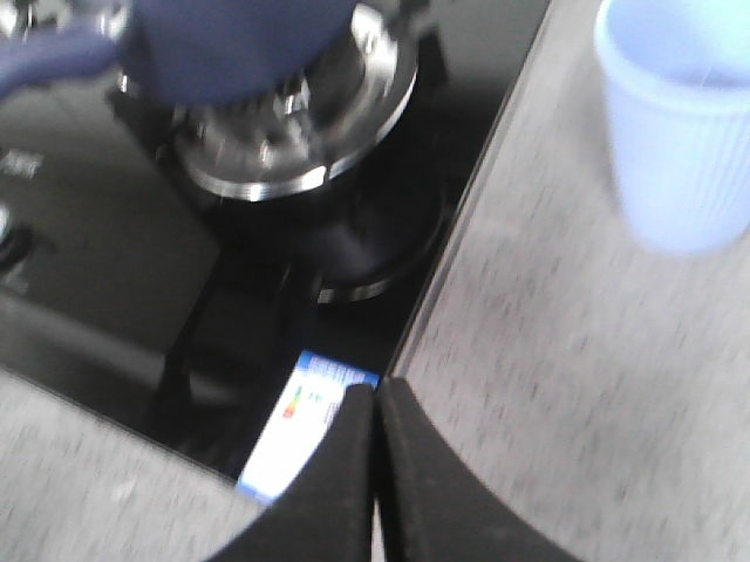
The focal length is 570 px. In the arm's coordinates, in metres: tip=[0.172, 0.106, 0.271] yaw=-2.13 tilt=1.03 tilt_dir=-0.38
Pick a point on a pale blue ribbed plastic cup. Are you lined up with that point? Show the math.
Pale blue ribbed plastic cup: pixel (673, 55)
Where the gripper would land if it went straight down: (491, 555)
Error right in the picture ≈ 0.113 m
Error up in the picture ≈ 0.171 m
Picture right, in the arm's axes = (cos(yaw), sin(yaw)) = (cos(-2.13), sin(-2.13)) = (-0.531, -0.848)
Picture up, in the arm's axes = (-sin(yaw), cos(yaw)) = (0.848, -0.531)
Move = error right × picture right + error up × picture up = 0.113 × (-0.531, -0.848) + 0.171 × (0.848, -0.531) = (0.085, -0.187) m
Goal = tip + move = (0.172, 0.106) + (0.085, -0.187) = (0.257, -0.081) m
Length of the move = √(0.085² + (-0.187)²) = 0.205 m
Lined up (within 0.02 m)? 0.205 ≥ 0.02, so no
